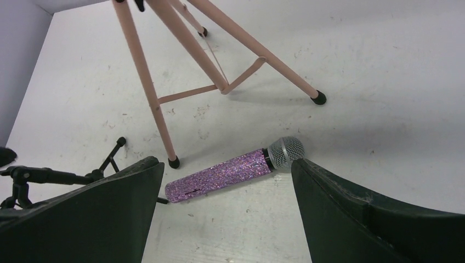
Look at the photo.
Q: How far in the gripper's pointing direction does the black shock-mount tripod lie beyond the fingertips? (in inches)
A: About 2.7 inches.
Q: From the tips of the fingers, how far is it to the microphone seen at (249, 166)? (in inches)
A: About 8.7 inches.
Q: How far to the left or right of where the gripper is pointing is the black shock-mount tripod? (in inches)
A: Left: 10.2 inches.
